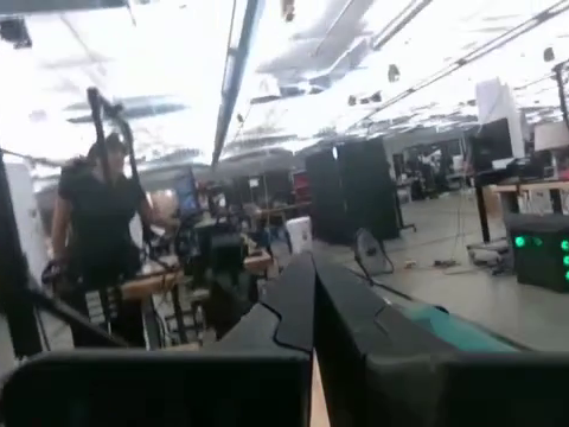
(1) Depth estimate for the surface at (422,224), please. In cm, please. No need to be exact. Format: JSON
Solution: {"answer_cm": 532}
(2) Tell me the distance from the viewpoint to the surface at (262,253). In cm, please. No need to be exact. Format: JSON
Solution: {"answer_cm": 222}
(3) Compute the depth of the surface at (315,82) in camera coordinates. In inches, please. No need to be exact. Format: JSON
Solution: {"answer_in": 195}
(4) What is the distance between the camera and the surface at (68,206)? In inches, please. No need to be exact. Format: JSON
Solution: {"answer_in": 81}
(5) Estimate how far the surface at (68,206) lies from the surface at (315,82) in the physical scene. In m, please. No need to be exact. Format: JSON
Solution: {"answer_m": 3.70}
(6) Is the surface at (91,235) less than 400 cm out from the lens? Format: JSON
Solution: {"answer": true}
